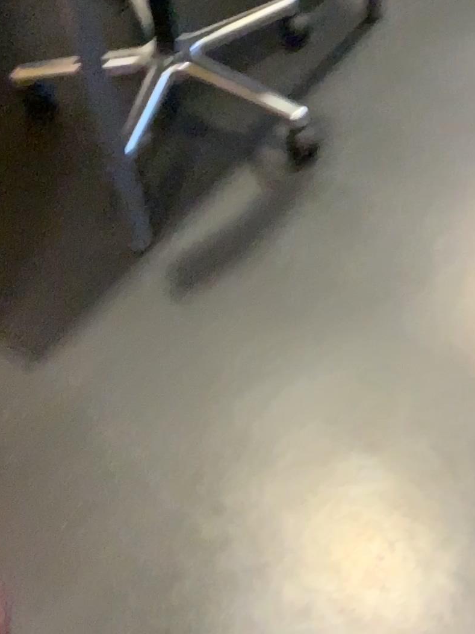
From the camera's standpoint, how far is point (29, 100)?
195cm

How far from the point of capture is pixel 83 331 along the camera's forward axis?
62.0 inches

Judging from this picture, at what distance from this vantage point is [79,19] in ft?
6.76

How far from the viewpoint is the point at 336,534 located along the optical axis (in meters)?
1.32

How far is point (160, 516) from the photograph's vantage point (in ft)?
4.47

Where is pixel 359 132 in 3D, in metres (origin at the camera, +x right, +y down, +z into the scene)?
(0.23, -0.35, 1.79)

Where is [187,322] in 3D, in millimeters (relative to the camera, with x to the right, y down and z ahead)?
(-80, 8, 1566)

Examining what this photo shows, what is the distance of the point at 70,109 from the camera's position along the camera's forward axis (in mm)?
1917

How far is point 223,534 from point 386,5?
1.24 m

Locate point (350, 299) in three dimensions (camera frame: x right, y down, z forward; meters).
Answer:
(0.18, -0.03, 1.55)

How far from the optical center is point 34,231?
172 centimetres

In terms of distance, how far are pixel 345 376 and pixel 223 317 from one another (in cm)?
23

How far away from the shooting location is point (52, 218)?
1737mm

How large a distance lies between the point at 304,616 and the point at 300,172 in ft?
2.66

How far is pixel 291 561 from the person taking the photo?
4.28ft
